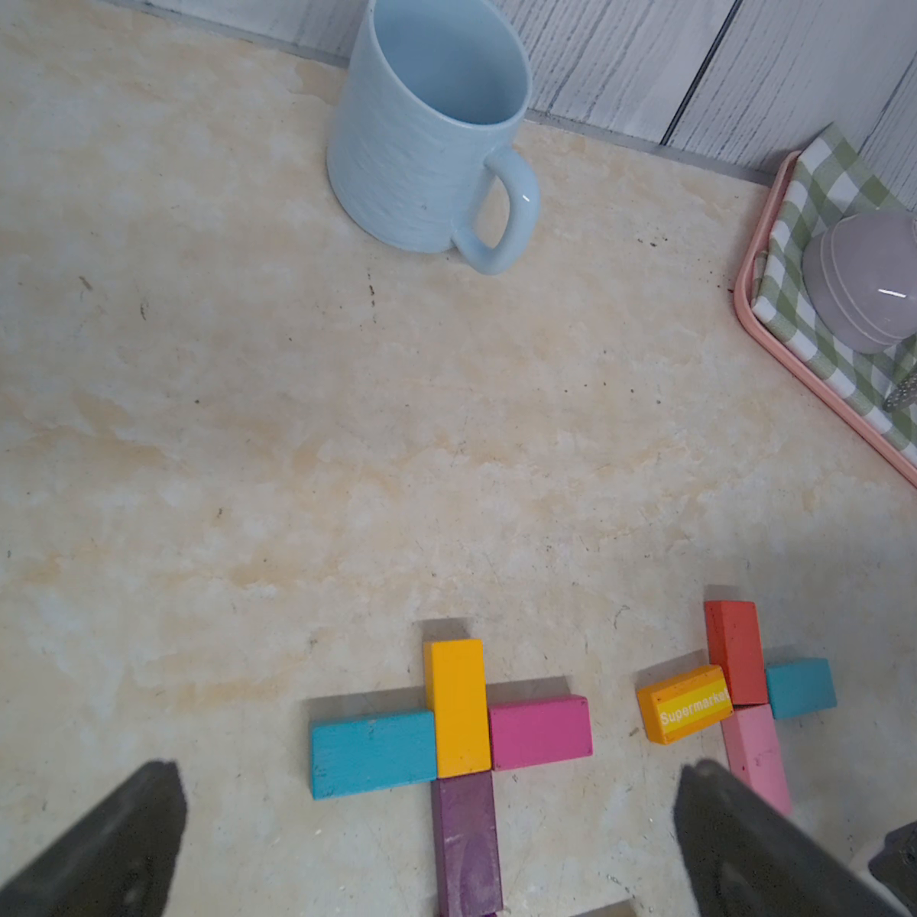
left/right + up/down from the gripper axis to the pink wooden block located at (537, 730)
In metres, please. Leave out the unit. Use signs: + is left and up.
-0.07, -0.14
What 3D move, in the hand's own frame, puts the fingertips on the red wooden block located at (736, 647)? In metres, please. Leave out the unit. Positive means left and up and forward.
-0.20, -0.15, 0.18
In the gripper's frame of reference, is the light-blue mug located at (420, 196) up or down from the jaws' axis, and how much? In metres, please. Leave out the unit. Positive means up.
0.09
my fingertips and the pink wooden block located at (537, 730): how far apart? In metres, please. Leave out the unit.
0.20
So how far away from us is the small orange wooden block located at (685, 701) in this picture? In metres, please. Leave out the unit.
0.30
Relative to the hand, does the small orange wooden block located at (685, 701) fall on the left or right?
right
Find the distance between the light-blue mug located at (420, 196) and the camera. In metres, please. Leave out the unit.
0.29
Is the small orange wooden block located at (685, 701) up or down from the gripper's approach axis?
down
